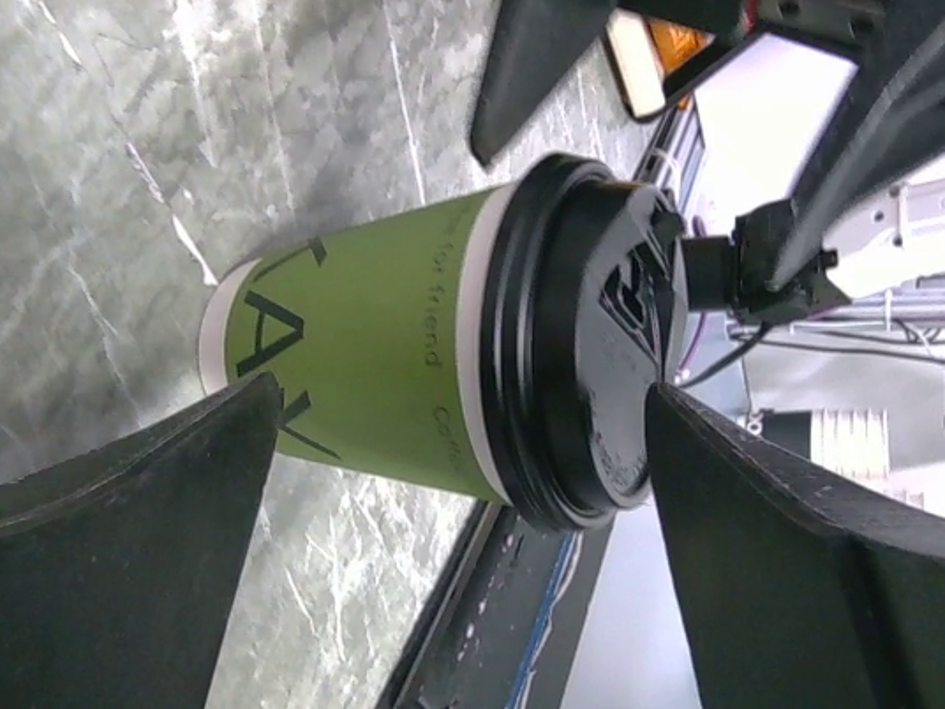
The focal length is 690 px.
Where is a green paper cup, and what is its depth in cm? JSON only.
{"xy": [404, 335], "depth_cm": 15.6}
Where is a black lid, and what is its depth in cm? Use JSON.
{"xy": [584, 298], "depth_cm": 14.3}
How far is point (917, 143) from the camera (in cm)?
16.5
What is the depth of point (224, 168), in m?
0.210
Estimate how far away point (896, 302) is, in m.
0.789
